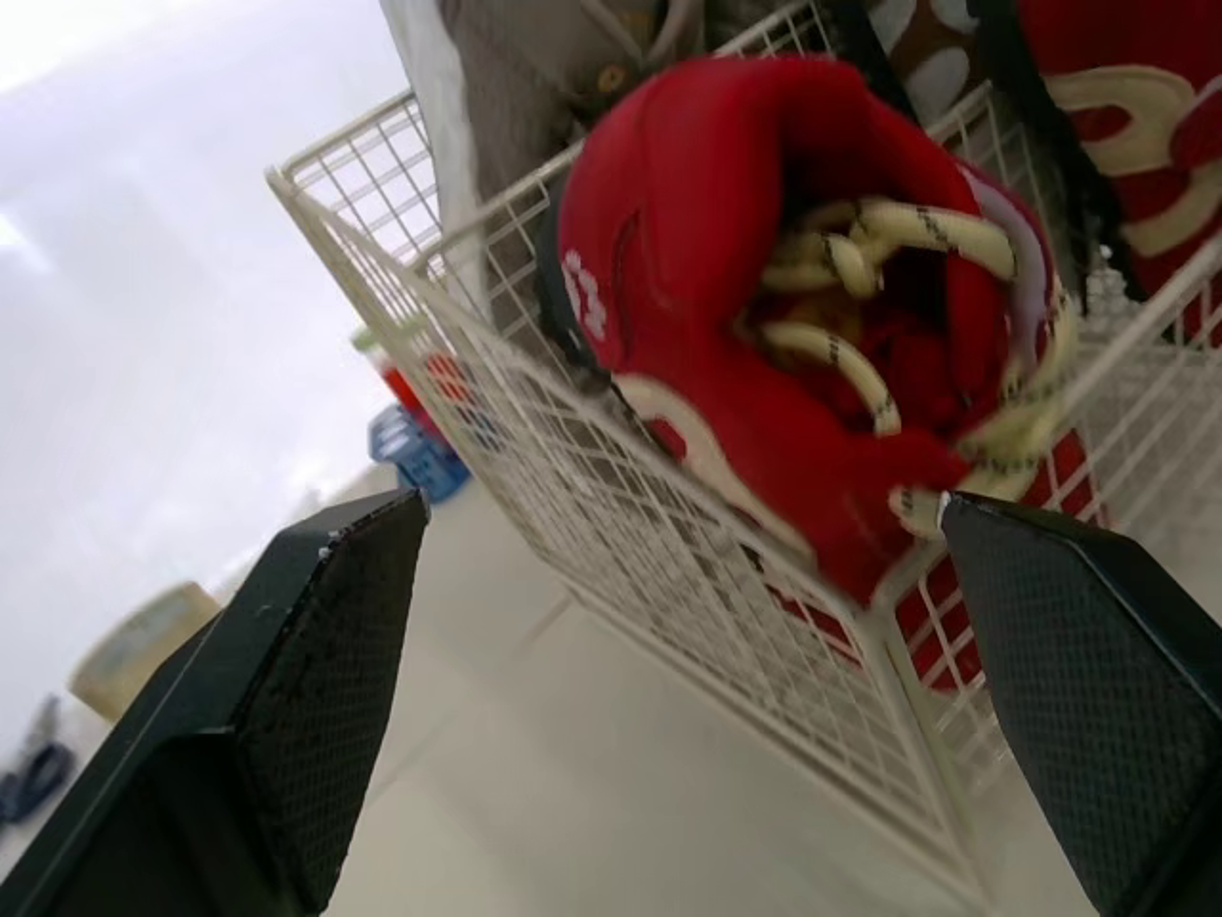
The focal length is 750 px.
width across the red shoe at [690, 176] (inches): 3.9
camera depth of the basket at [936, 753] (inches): 6.1
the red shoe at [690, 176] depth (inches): 4.7
